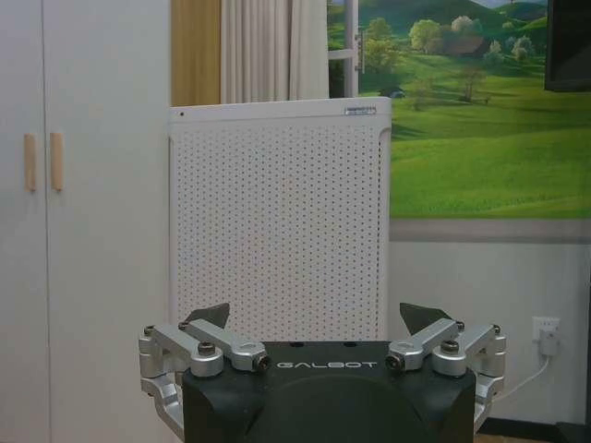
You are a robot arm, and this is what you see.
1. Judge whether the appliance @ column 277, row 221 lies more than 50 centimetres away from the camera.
Yes
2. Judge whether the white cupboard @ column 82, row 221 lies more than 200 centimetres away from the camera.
No
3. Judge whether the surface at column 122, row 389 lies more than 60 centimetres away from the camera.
Yes
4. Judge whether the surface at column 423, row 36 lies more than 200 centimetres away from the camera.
No
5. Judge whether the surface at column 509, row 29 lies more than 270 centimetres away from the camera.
No
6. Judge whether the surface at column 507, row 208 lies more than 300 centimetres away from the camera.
No
